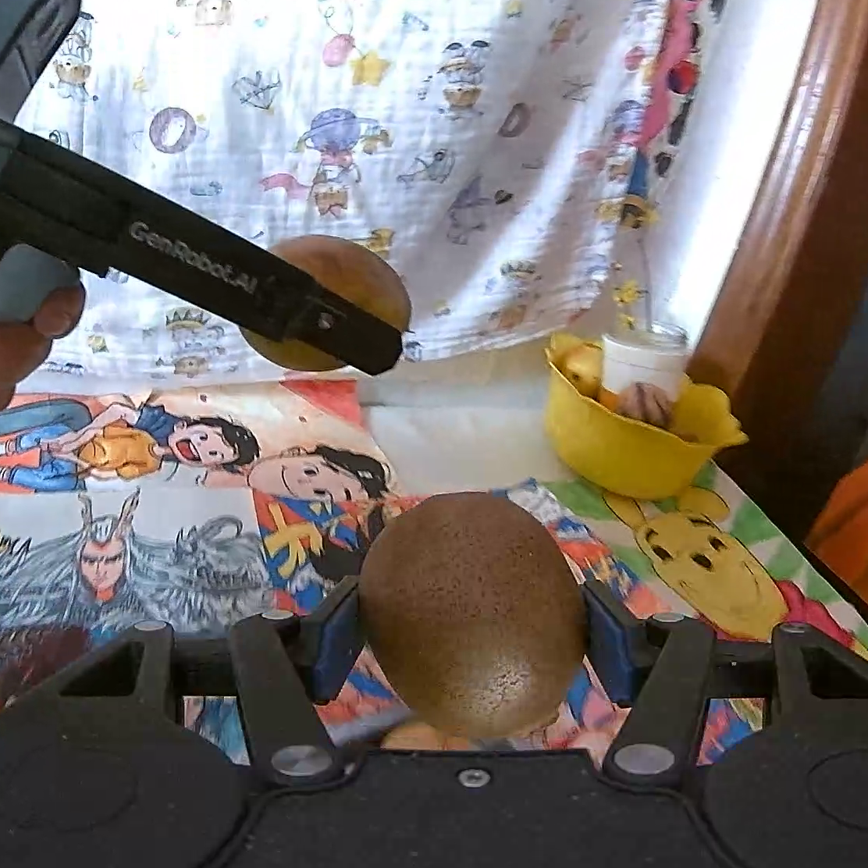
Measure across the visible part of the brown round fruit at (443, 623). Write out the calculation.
Real span ~ 4.9 cm
Edges: (364, 638), (583, 599)
Span in the image = sqrt((583 - 364)**2 + (638 - 599)**2) = 222 px
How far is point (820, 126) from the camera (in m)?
0.464
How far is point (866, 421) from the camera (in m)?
0.658
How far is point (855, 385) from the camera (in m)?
0.669
